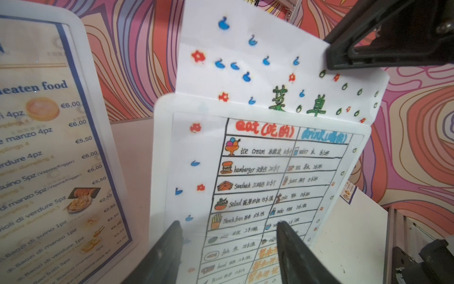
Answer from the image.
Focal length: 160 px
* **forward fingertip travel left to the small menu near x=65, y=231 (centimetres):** 4.9
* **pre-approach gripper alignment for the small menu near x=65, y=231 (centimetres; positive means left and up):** [17.6, -7.2]
